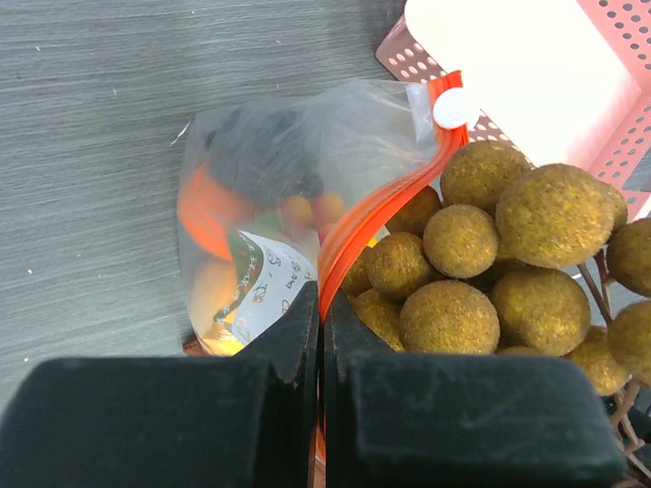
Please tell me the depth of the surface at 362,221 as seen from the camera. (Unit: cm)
roughly 11.7 cm

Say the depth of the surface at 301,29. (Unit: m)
roughly 0.337 m

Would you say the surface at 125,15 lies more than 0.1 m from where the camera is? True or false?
true

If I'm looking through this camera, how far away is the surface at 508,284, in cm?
roughly 11.4 cm

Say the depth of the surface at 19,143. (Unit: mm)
roughly 294 mm

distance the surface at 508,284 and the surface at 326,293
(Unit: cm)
roughly 5.2 cm

